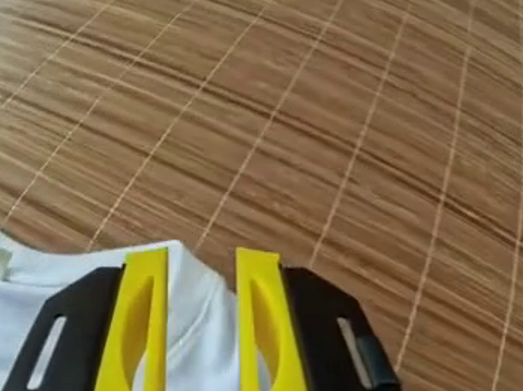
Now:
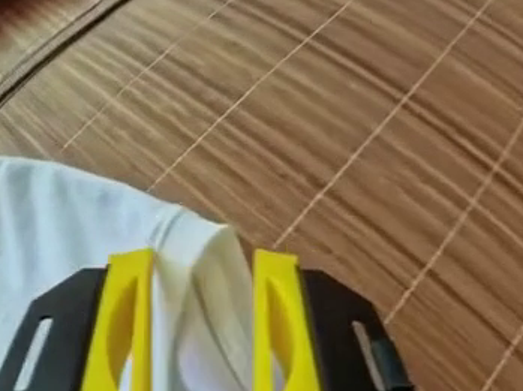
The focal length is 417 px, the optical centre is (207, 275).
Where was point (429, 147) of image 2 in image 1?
[84, 57]
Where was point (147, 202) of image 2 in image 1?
out of view
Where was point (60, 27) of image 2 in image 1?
out of view
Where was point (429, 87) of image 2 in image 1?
[90, 24]
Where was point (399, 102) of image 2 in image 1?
[66, 38]
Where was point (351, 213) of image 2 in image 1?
[25, 105]
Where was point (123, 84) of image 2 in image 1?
out of view
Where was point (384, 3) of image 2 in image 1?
out of view
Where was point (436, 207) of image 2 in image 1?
[85, 88]
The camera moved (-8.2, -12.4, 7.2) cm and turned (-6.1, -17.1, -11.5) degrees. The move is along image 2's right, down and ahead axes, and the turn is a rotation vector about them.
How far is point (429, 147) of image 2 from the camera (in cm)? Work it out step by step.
Same point in image 1: (84, 57)
Lens distortion: too large to triangulate
Depth by eye: about 18.2 cm
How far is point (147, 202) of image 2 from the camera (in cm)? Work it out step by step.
Same point in image 1: out of view, so can't triangulate
Depth by eye: about 17.9 cm
